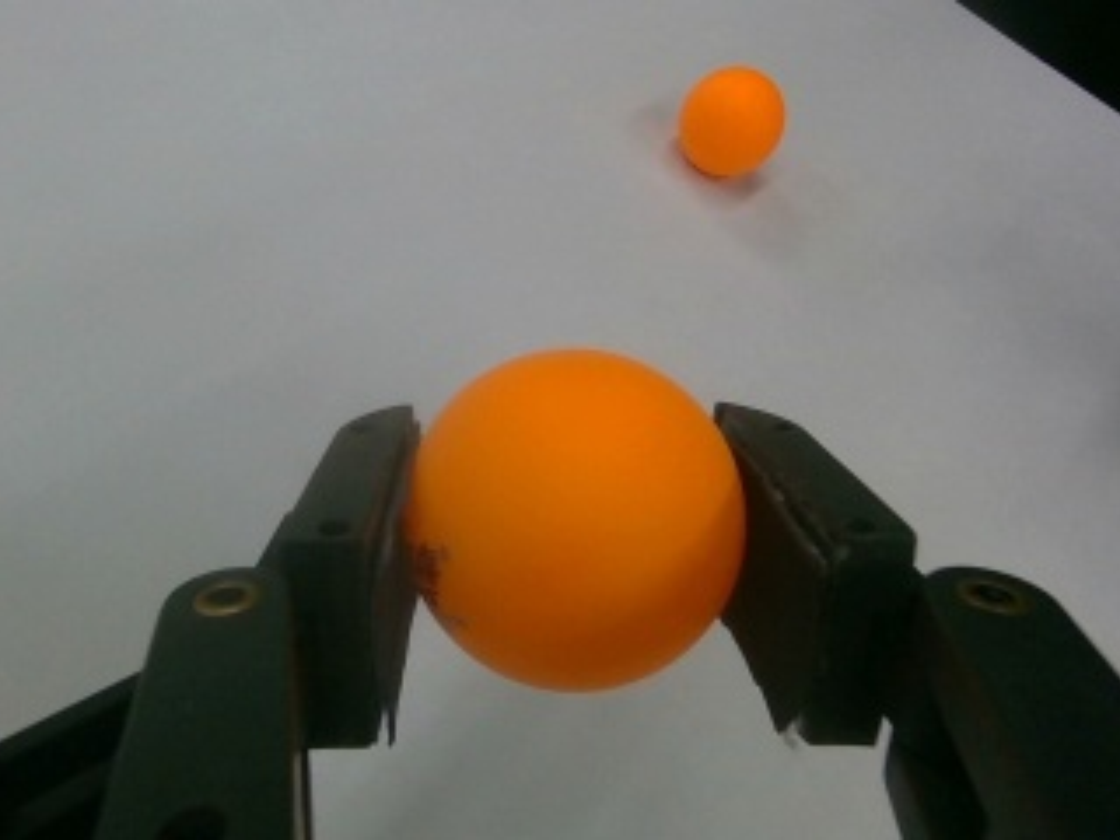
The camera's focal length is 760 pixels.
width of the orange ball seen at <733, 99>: 3.7 centimeters
